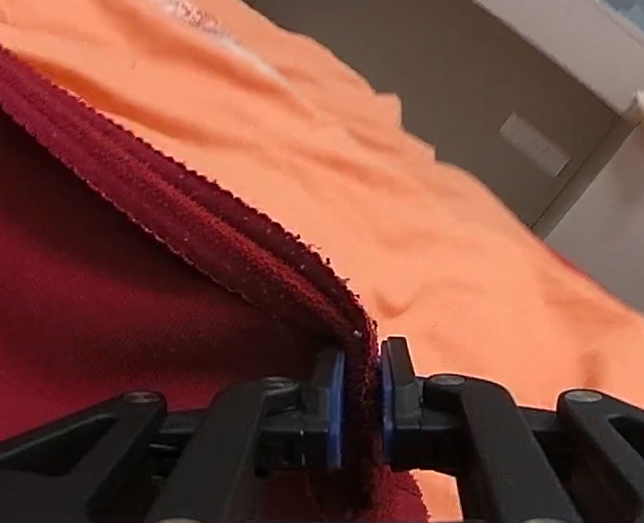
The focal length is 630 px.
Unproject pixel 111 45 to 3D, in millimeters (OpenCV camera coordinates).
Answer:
(-159, -157, 432)

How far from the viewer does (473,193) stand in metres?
1.08

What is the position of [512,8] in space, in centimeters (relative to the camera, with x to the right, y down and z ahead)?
(49.4, -65.8, 149.3)

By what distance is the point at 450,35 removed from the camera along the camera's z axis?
206.4cm

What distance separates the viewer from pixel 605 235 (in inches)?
59.76

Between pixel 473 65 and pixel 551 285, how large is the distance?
1.75 m

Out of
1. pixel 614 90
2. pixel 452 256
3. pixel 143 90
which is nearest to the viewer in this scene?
pixel 143 90

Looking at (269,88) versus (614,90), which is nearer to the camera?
(269,88)

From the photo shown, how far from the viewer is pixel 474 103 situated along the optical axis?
209.0 cm

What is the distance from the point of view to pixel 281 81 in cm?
52.4

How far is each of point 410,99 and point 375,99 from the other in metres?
1.09

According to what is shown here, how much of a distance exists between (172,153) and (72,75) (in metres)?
0.07

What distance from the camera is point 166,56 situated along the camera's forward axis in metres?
0.47

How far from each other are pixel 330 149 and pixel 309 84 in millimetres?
574

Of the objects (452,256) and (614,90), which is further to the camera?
(614,90)

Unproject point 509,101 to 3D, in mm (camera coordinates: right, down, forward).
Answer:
(642, -545, 2045)

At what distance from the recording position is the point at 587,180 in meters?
1.61

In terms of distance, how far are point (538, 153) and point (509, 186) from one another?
153 mm

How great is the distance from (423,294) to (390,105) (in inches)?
32.47

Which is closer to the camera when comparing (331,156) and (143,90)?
(143,90)

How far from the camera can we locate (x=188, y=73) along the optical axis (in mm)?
468

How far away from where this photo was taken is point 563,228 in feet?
5.14

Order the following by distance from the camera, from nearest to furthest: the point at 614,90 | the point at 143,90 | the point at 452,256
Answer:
1. the point at 143,90
2. the point at 452,256
3. the point at 614,90
